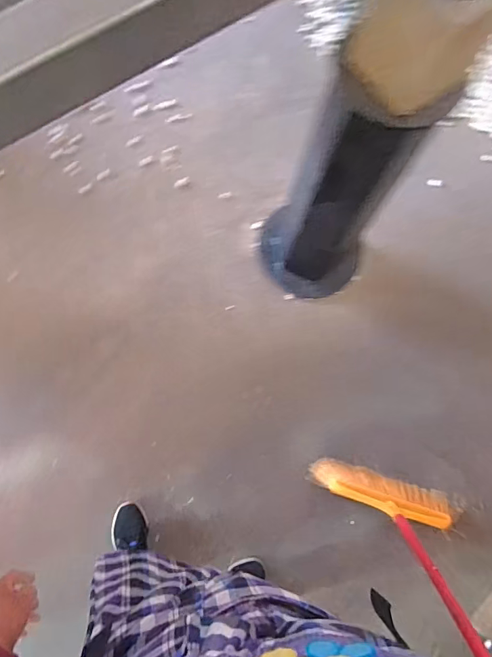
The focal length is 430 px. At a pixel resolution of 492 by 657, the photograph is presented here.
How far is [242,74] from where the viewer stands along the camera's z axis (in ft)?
4.683

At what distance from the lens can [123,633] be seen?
0.398m

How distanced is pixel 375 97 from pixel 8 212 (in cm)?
104.7

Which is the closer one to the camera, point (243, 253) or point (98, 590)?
point (98, 590)

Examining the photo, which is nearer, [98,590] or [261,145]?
[98,590]

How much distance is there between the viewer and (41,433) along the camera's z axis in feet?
3.672

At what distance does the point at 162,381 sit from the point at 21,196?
71.9 centimetres

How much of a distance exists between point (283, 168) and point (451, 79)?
1.890 feet

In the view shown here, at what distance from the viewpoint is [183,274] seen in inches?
51.95

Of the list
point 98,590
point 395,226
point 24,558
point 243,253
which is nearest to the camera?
point 98,590

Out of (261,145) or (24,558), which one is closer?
(24,558)

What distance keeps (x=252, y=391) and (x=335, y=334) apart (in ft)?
0.913

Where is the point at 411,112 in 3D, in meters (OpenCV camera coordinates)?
(0.275, -0.359, 0.851)

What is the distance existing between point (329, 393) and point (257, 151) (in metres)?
0.734

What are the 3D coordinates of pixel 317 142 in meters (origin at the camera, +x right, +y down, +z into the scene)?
(0.145, -0.388, 1.031)

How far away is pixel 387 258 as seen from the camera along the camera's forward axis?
1628mm

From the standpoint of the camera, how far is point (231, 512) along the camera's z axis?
1135 mm

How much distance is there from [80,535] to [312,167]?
1068mm

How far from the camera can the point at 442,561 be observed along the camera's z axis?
44.49 inches

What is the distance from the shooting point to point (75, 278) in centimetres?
128.0

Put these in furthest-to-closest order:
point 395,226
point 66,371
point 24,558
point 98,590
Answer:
point 395,226, point 66,371, point 24,558, point 98,590

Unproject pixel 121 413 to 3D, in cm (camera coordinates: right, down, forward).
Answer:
(-35.4, 24.2, 117.2)

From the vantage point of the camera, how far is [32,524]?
1.033 meters
